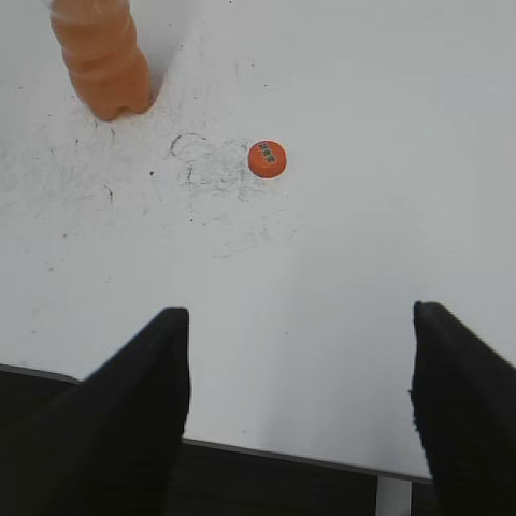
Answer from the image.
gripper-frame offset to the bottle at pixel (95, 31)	left by 133 mm, up by 52 mm, forward by 283 mm
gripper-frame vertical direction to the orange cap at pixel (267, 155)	down
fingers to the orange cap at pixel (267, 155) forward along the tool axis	295 mm
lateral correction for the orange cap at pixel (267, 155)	left by 23 mm
